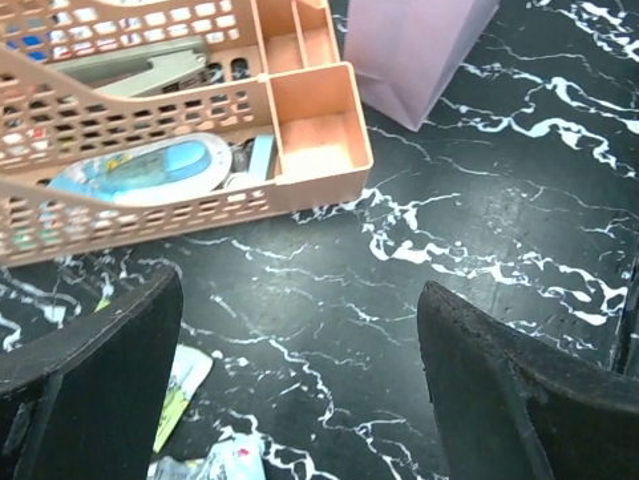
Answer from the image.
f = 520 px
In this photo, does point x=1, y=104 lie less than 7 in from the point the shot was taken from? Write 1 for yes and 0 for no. 0
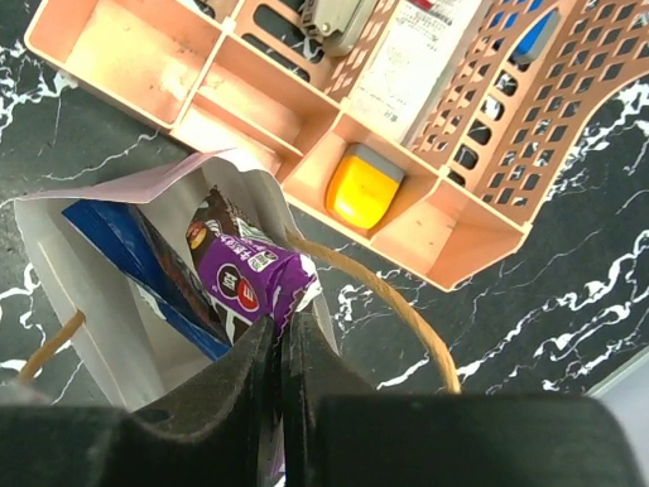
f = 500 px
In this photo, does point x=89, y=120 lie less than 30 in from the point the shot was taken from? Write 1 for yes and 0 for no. 1
